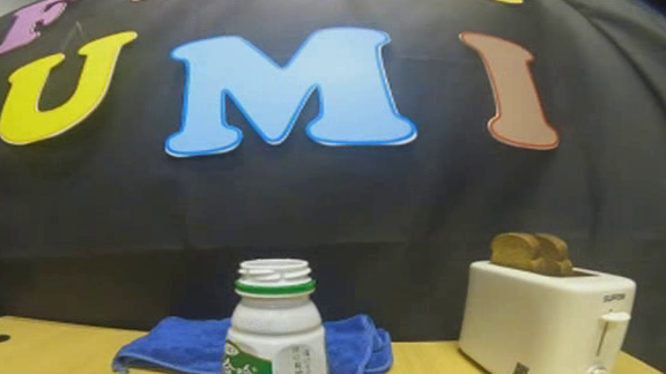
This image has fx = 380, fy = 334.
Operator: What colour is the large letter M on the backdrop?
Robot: Light blue
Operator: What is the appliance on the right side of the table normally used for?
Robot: Toasting bread
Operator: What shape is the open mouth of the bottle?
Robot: The mouth of the bottle is round.
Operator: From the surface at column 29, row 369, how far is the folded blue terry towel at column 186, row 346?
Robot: 21.9 cm
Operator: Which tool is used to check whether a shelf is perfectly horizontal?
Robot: A spirit level
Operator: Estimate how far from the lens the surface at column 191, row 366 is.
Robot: 33.1 cm
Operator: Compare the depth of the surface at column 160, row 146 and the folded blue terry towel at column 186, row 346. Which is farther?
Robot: the surface at column 160, row 146
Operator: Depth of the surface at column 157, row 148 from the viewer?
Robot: 52.6 cm
